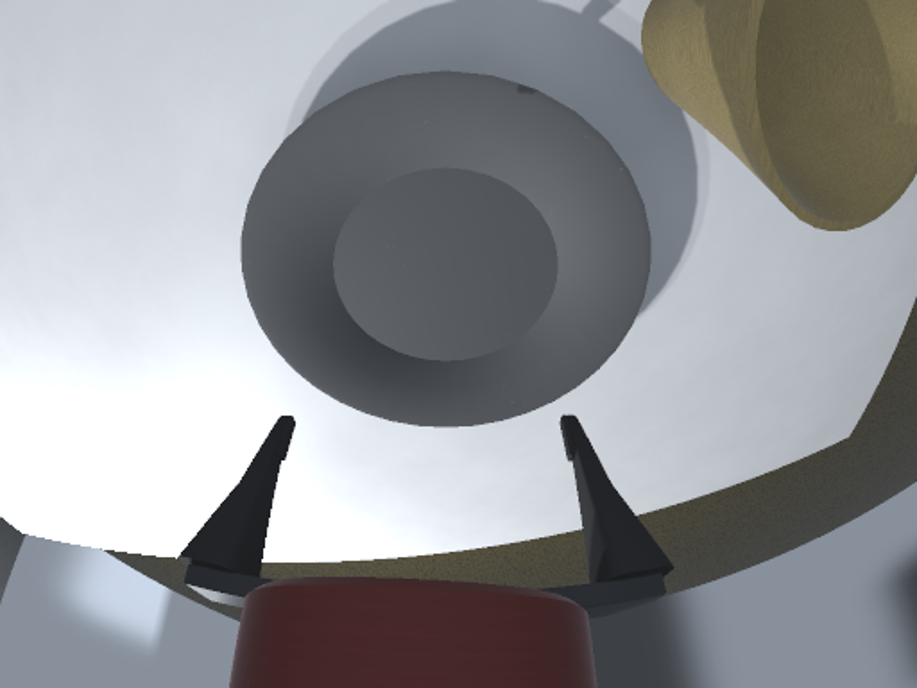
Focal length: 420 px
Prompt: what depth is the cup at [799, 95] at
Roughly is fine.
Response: Around 10 centimeters.

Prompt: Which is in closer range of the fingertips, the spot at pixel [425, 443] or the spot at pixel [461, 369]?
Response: The spot at pixel [461, 369].

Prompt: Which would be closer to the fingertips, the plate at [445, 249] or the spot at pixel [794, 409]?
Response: The plate at [445, 249].

